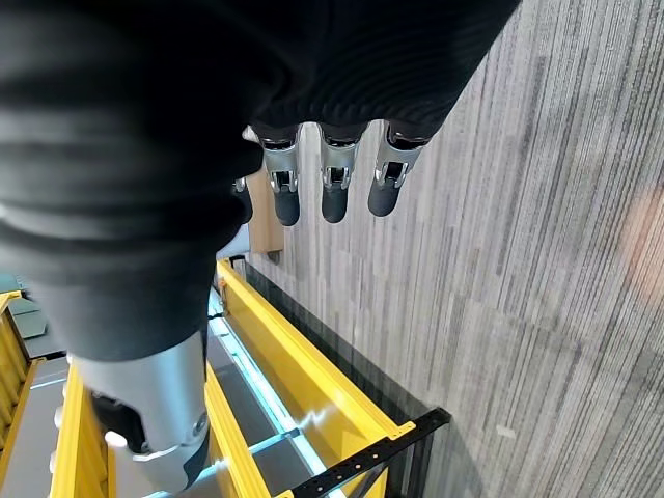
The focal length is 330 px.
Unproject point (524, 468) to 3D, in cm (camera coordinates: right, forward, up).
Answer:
(39.5, 62.1, -38.6)

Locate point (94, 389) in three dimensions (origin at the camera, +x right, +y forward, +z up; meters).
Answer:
(-0.044, 0.065, -0.025)

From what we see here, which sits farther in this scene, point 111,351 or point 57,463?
point 57,463

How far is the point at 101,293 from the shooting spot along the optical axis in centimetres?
5.3

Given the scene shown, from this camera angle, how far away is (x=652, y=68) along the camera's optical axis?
360 millimetres

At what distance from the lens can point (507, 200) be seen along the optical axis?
525mm

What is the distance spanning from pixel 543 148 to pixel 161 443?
57.1 cm

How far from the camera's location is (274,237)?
3.769 feet

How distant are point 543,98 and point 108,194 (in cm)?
57.5

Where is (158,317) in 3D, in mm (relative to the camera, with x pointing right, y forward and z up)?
(-28, 59, -10)

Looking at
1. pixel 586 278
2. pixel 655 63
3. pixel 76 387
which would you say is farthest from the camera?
pixel 76 387

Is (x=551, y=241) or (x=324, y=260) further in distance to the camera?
(x=324, y=260)

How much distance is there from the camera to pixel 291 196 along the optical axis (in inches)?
7.05

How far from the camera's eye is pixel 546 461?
0.581 m

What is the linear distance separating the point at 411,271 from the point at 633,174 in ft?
1.290

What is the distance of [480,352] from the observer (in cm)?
63.5

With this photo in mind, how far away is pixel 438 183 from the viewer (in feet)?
2.022

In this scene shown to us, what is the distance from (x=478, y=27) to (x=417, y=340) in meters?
0.762

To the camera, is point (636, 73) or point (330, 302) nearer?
point (636, 73)

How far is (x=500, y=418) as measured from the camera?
0.635 m

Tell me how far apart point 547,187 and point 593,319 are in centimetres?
20.2

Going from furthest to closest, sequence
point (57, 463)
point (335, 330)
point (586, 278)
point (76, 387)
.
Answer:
point (335, 330), point (76, 387), point (57, 463), point (586, 278)

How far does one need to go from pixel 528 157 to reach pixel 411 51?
0.529 meters
